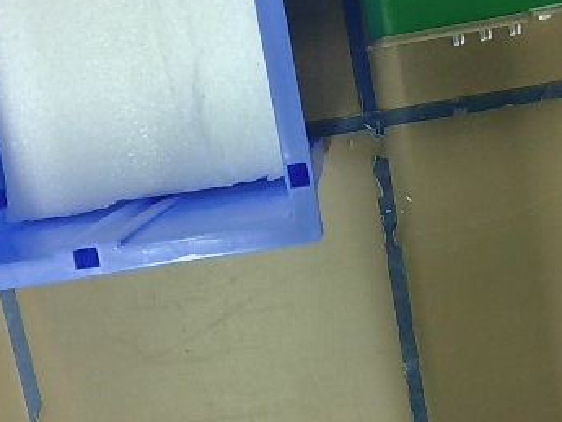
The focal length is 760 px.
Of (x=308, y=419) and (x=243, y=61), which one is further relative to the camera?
(x=308, y=419)

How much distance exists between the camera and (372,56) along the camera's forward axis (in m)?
0.445

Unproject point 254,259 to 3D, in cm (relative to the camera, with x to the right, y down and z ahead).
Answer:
(-1.6, 3.0, 47.2)

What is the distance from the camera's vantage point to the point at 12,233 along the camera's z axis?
422mm

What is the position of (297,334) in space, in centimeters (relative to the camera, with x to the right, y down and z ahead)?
(1.0, 7.8, 47.8)

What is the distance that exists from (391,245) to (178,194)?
13.3 cm

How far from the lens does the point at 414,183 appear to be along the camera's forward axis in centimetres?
45.6

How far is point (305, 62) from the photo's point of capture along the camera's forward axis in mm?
449

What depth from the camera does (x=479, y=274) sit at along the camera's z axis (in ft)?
1.515

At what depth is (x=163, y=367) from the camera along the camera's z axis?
489 mm

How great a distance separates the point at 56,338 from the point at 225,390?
0.365ft

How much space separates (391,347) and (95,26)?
0.848 feet

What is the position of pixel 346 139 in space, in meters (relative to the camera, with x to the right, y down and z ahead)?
(0.039, -0.043, 0.455)

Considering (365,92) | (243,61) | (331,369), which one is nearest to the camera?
(243,61)

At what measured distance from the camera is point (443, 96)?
1.462 feet

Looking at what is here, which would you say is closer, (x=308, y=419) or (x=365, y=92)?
(x=365, y=92)

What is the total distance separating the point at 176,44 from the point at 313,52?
0.264 ft

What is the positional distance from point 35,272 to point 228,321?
16.5 centimetres

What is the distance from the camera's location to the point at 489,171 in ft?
1.479

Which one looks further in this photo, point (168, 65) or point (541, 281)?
point (541, 281)

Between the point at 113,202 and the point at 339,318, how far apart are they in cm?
15.4

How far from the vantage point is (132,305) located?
483mm

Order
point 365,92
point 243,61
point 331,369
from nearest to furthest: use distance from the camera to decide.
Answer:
point 243,61 → point 365,92 → point 331,369
